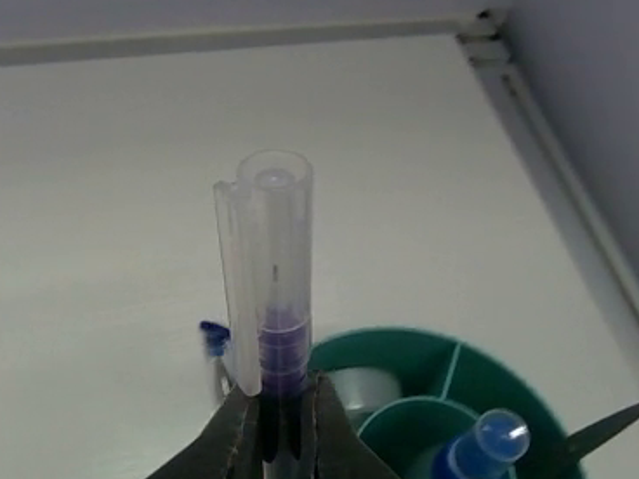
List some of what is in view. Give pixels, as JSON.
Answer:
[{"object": "clear purple pen", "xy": [273, 257]}]

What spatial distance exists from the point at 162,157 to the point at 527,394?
287mm

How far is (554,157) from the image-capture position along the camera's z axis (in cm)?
53.6

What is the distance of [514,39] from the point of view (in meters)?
0.625

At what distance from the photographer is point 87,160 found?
0.453 metres

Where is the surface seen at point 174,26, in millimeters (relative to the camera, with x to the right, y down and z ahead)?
(-112, -163, 543)

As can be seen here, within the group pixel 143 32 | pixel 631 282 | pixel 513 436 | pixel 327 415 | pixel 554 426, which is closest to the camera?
pixel 327 415

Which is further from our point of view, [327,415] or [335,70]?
[335,70]

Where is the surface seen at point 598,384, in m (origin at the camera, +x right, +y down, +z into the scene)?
(0.167, 0.087, 0.407)

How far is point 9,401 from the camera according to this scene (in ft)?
1.148

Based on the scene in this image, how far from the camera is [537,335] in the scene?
1.381 ft

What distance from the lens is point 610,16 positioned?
0.507m

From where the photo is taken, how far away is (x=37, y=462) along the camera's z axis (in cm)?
33.3

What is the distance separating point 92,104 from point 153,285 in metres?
0.156

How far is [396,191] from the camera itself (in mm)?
476

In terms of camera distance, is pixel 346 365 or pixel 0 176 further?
pixel 0 176

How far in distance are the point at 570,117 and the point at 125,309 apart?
1.242ft

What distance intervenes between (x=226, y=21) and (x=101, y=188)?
0.189 metres
